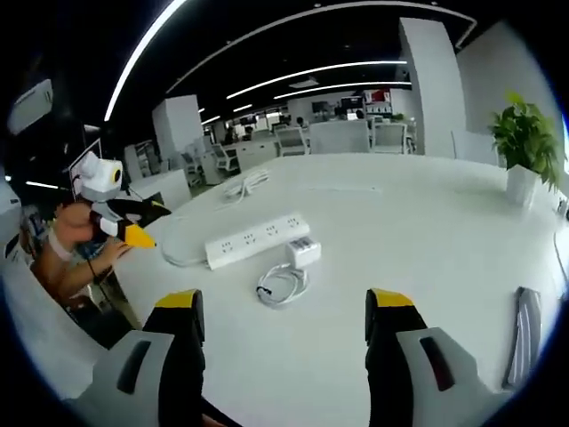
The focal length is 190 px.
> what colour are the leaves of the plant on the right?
Green.
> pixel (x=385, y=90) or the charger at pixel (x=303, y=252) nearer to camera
charger at pixel (x=303, y=252)
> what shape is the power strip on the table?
It's a long, narrow rectangular bar.
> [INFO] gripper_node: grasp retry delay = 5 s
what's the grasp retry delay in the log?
The grasp retry delay is 5 s.
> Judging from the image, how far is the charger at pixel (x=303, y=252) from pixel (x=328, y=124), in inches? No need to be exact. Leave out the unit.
49
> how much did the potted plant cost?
Can't tell from the photo.
